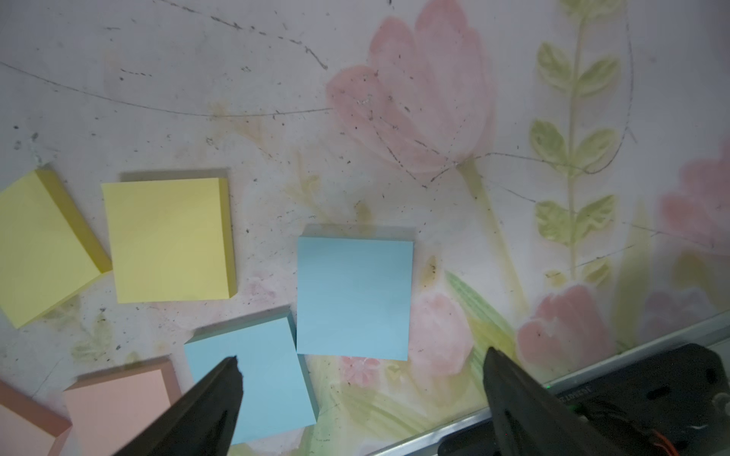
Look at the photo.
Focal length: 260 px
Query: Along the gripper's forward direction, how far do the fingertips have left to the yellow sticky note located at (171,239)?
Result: around 86 millimetres
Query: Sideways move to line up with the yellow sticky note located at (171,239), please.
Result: 130 millimetres to the left
